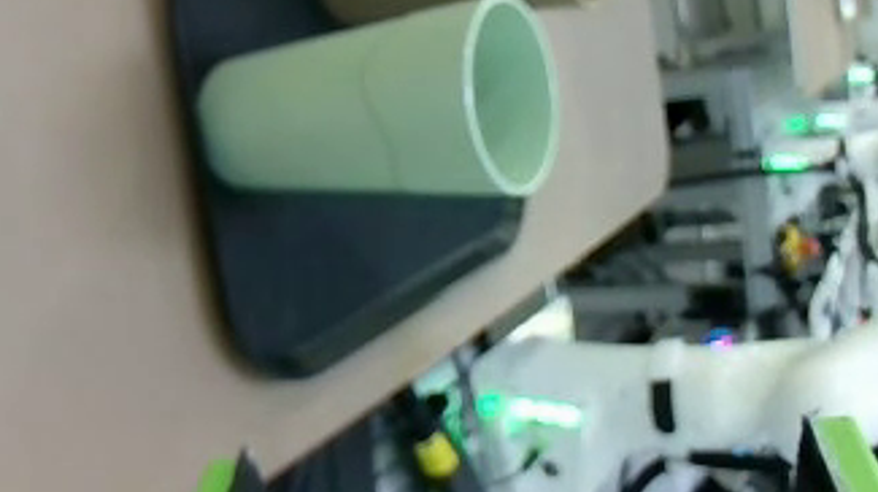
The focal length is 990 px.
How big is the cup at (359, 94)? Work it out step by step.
True span ~ 17.0 cm
Edge pixels: (201, 94), (555, 94)
Span in pixels = 555 - 201 = 354 px
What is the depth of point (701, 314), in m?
2.485
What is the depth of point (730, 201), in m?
2.382
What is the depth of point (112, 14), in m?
0.435
